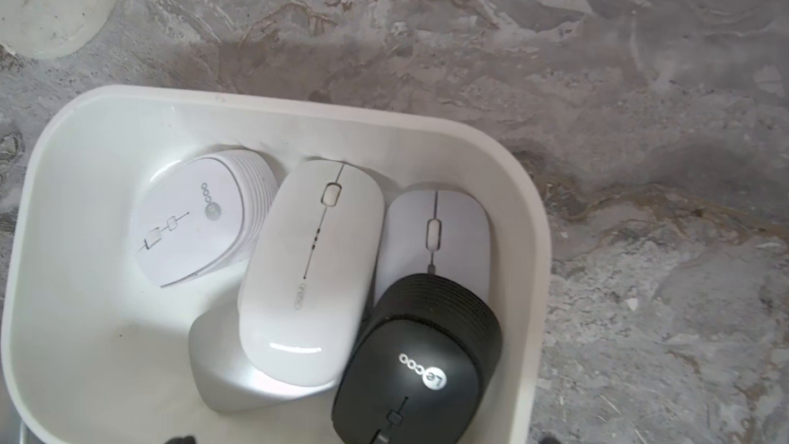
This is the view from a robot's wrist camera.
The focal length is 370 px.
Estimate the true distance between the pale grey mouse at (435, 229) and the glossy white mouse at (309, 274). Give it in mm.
About 68 millimeters, straight-line.
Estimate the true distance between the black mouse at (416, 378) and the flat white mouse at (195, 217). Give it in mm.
About 144 millimeters, straight-line.
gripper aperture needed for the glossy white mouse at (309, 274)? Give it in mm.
About 58 millimeters across.
